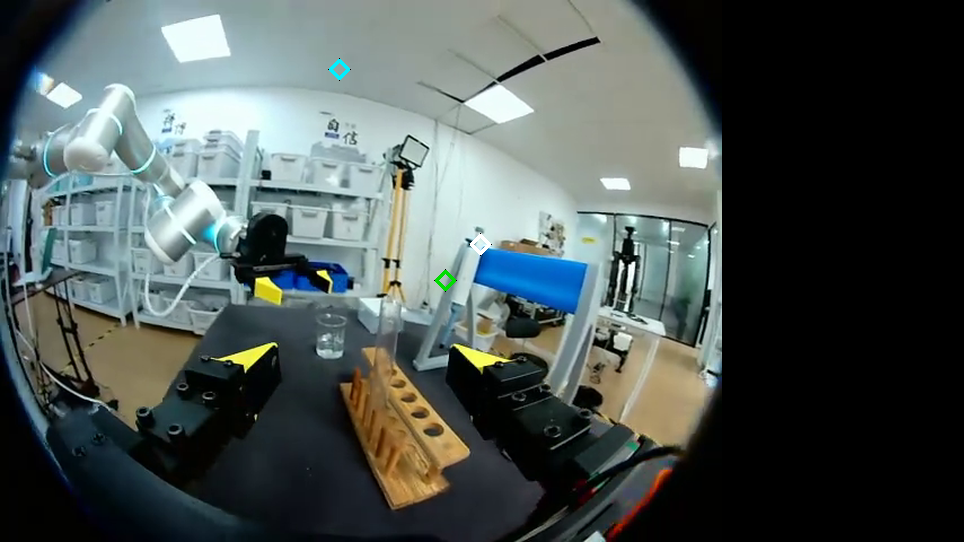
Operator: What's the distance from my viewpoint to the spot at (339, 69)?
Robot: 1.8 meters
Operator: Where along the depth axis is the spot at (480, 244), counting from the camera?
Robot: 0.4 meters
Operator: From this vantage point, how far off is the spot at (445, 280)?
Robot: 2.9 meters
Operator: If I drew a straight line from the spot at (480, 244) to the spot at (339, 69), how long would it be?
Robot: 2.4 meters
